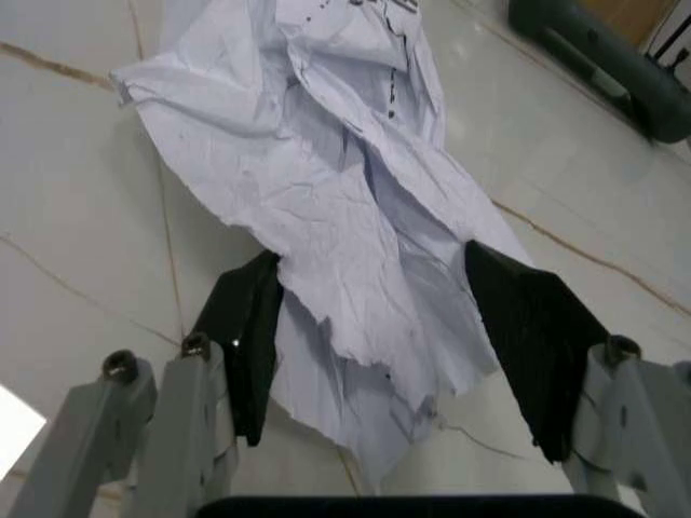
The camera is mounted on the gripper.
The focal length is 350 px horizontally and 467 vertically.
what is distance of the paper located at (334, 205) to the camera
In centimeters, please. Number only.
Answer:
13.5
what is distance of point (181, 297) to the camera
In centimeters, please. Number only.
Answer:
11.9
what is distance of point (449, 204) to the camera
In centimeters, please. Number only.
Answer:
14.4
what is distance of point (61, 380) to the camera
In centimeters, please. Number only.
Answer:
9.7
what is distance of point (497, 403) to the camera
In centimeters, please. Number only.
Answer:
14.9
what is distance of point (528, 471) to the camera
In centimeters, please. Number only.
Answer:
14.0
